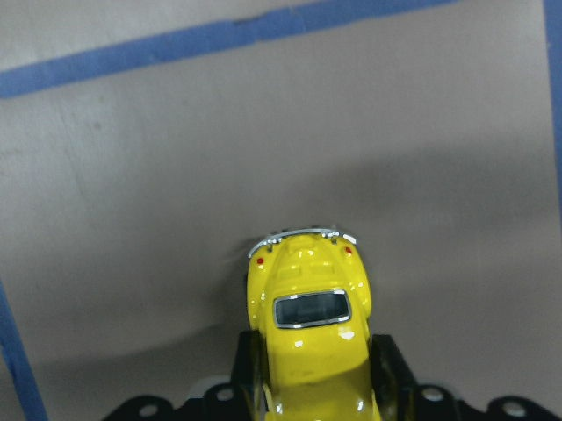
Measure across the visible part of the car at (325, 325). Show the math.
Real span ~ 3.8 cm
Edges: (257, 330), (368, 322)
Apparent span = sqrt((368 - 257)**2 + (330 - 322)**2) = 111 px
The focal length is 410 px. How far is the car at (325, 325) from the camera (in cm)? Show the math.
Distance = focal length * real span / apparent span = 410 * 3.8 / 111 = 14.0 cm
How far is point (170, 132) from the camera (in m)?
0.16
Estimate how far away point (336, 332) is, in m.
0.13
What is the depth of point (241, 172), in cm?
16.2
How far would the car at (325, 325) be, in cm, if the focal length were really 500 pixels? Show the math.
Distance = focal length * real span / apparent span = 500 * 3.8 / 111 = 17.1 cm
